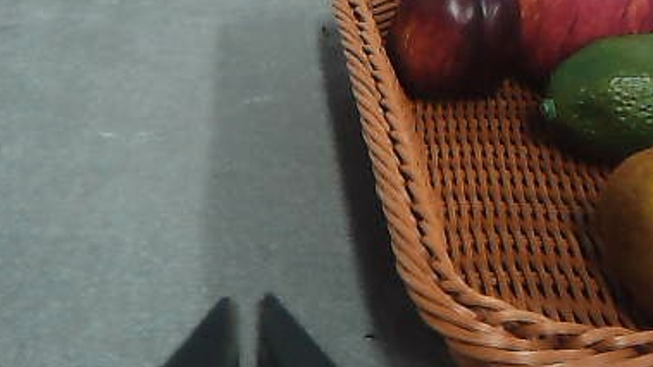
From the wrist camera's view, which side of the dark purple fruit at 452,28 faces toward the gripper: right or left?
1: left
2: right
1
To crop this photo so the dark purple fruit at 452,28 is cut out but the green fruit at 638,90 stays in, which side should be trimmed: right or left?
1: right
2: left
2
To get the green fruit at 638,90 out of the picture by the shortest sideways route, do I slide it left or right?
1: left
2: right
2
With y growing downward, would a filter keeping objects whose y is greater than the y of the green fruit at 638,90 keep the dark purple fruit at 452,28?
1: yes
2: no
2
